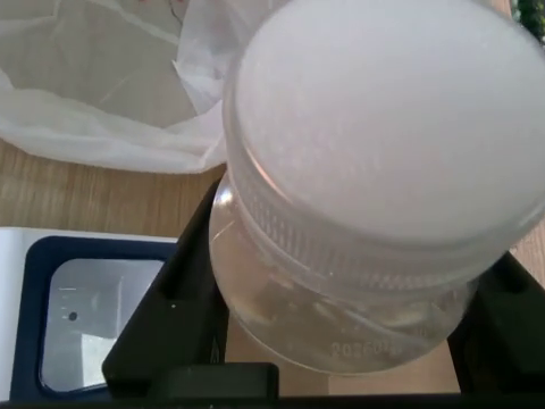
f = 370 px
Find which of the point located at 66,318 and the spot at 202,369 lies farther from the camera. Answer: The point located at 66,318.
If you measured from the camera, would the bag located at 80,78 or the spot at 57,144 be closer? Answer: The spot at 57,144.
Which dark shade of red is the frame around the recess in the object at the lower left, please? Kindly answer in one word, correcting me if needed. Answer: Blue
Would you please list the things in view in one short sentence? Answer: There is a clear jar with a white lid, a translucent plastic bag, a white and navy object with a recess, black gripper parts, and a bit of something green on a wood-grain surface.
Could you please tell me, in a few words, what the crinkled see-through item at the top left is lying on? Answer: A wood-grain surface
